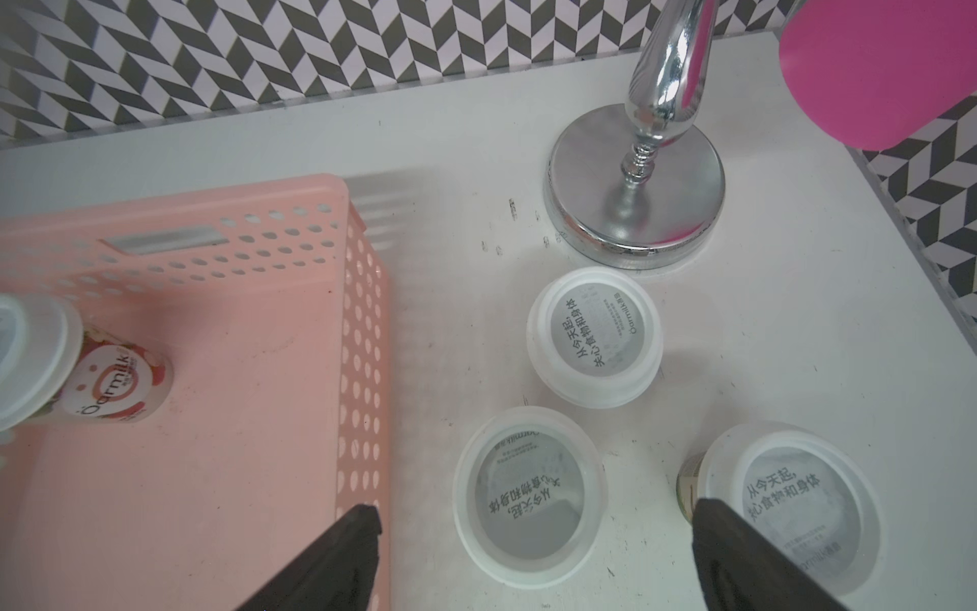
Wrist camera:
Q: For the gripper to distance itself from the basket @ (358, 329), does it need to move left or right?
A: right
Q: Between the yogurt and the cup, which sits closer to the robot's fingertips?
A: the cup
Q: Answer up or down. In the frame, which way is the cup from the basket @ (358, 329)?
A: down
